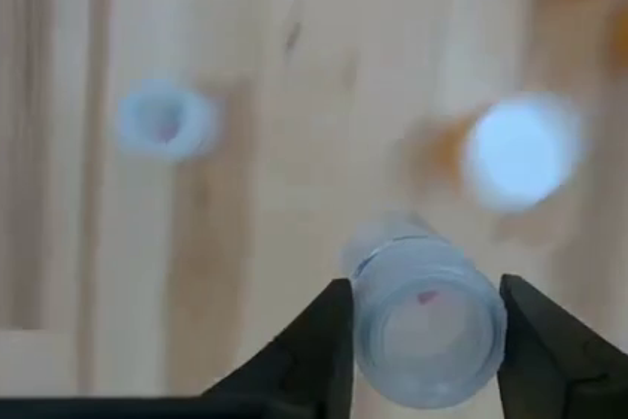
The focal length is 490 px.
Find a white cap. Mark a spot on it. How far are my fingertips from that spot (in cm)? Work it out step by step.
Where the fingertips would meet: at (410, 303), depth ~ 10.9 cm
White cap: at (524, 140), depth ~ 20.2 cm
Ahead = object depth - fingertip depth = 20.2 - 10.9 = 9.3 cm
Right of the fingertips ~ 5.6 cm
Down from the fingertips ~ -5.2 cm
Distance = sqrt(ahead**2 + right**2 + down**2) = sqrt(9.3**2 + 5.6**2 + (-5.2)**2) = 12.0 cm
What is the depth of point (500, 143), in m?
0.20
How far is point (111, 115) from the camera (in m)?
0.24
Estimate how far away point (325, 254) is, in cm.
26.6
